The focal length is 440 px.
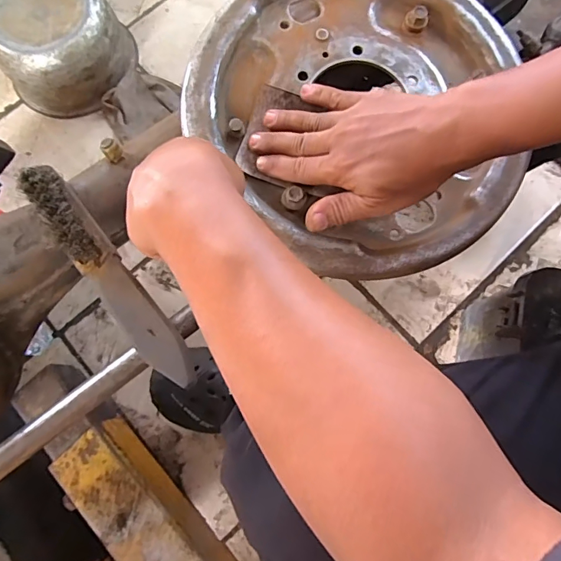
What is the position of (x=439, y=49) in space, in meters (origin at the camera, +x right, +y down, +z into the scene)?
(0.148, -0.216, 0.401)

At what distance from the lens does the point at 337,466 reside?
0.164m

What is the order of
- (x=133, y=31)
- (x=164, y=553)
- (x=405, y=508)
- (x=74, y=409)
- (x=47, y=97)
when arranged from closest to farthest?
(x=405, y=508) < (x=74, y=409) < (x=164, y=553) < (x=47, y=97) < (x=133, y=31)

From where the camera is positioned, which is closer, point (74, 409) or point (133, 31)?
point (74, 409)

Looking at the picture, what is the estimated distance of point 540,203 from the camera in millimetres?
722

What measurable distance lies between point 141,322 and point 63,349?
44.5 centimetres

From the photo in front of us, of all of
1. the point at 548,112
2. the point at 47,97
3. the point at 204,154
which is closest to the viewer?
the point at 204,154

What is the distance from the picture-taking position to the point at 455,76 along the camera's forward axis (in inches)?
15.71

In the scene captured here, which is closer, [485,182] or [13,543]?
[485,182]

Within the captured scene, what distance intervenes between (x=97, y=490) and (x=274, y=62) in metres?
0.491

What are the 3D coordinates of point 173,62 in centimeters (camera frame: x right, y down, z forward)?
(-20.0, -41.0, 82.2)

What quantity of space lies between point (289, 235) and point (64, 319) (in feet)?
1.712

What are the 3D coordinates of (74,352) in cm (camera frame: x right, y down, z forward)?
(-32.6, 11.3, 71.7)

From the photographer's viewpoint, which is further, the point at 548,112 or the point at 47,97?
the point at 47,97

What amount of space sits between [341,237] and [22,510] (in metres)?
0.526

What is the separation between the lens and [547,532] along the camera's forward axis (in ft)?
0.516

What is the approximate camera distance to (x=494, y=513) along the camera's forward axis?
15.9cm

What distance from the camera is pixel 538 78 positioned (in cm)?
26.9

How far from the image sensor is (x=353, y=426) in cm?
16.8

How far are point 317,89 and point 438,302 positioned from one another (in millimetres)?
445

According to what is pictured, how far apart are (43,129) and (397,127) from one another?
733mm

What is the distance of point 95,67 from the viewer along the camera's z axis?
731 mm

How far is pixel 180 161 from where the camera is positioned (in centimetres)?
22.8
